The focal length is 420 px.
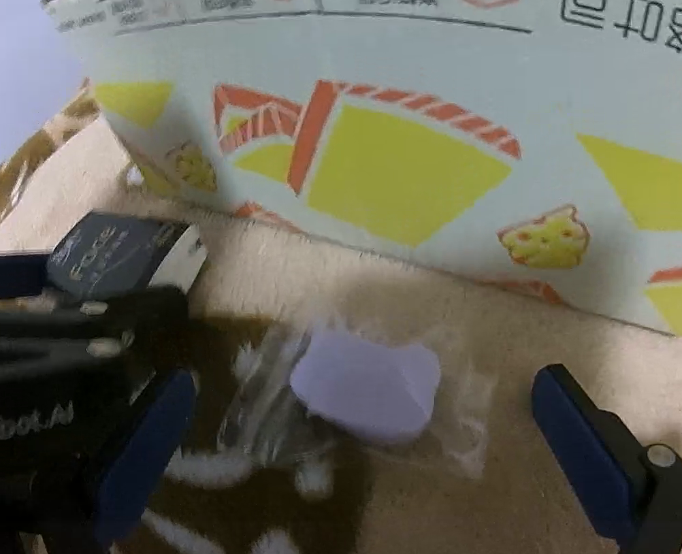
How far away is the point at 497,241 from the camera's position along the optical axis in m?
0.111

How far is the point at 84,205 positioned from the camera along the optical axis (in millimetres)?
201

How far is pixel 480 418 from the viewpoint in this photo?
0.373 feet

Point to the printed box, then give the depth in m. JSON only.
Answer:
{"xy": [468, 124], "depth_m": 0.082}

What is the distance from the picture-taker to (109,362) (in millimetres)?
74

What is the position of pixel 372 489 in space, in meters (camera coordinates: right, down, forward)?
(0.008, 0.061, 0.110)

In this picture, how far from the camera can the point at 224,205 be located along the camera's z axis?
165mm

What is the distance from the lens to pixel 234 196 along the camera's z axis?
0.156m

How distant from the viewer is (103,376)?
7.2cm

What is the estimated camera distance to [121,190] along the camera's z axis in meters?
0.199

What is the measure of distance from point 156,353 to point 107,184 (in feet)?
0.383

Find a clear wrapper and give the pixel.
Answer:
(366, 393)

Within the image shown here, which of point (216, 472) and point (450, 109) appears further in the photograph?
point (216, 472)

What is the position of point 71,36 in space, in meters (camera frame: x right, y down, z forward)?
(-0.098, -0.083, 0.109)

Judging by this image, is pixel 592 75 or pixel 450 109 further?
pixel 450 109

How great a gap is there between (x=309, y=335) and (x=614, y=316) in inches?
3.96

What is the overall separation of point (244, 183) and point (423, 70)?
0.284 feet

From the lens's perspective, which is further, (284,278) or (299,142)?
(284,278)
